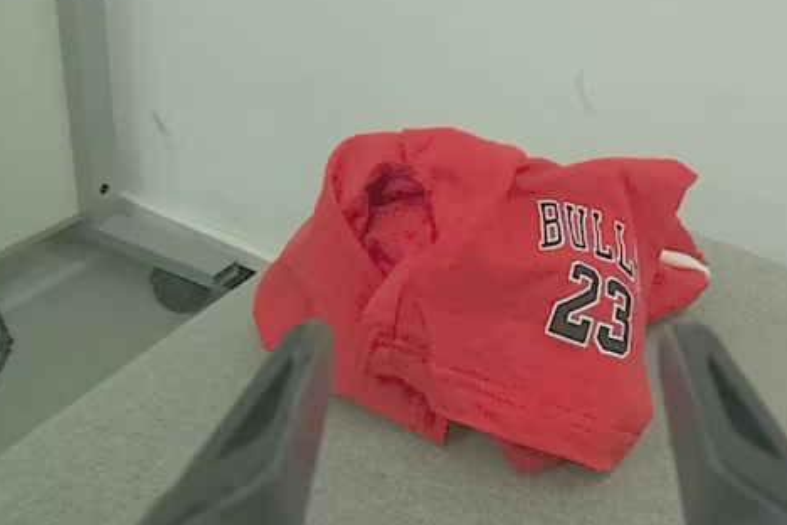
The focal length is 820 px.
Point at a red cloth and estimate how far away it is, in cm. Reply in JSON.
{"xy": [470, 256], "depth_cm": 28.9}
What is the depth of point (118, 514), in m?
0.295
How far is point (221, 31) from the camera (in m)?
0.811
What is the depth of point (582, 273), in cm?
30.7
